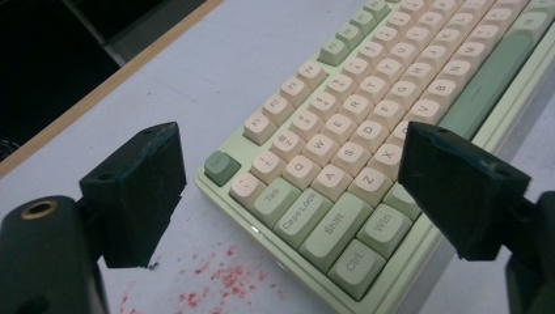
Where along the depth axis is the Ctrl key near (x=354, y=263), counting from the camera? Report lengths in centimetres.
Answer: 13.0
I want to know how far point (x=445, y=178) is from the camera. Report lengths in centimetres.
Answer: 8.1
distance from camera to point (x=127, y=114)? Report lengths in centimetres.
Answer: 33.3
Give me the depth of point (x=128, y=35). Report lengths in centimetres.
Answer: 149.3
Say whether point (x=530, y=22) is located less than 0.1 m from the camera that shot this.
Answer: no
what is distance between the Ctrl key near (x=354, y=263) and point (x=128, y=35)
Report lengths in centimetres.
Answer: 173.5
